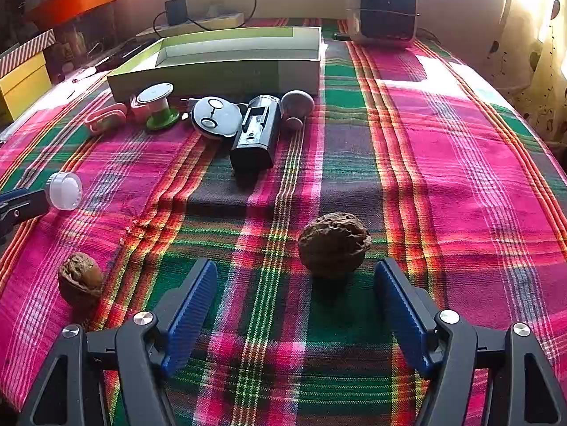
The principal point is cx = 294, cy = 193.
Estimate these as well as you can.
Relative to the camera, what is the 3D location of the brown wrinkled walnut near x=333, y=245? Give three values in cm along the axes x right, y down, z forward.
(1.6, 2.1, 10.9)

